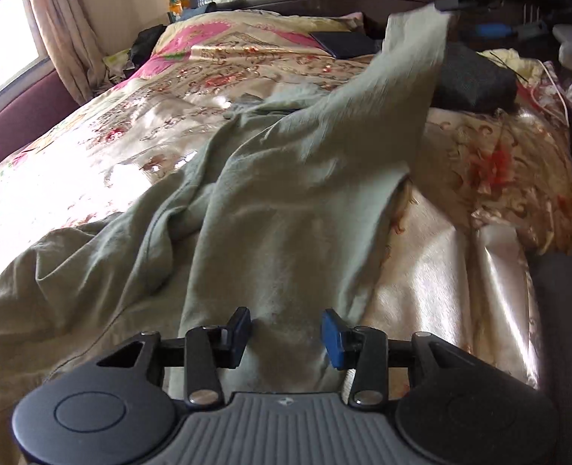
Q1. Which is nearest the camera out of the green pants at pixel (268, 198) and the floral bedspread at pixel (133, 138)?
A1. The green pants.

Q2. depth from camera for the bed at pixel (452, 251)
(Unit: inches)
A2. Approximately 6.6 inches.

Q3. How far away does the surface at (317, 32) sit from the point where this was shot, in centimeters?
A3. Approximately 63.4 centimeters.

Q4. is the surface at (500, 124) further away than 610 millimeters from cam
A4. No.

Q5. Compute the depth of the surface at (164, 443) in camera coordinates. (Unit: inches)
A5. Approximately 1.6 inches.

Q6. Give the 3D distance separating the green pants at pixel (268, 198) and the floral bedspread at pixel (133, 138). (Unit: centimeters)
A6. Approximately 39.3 centimeters.

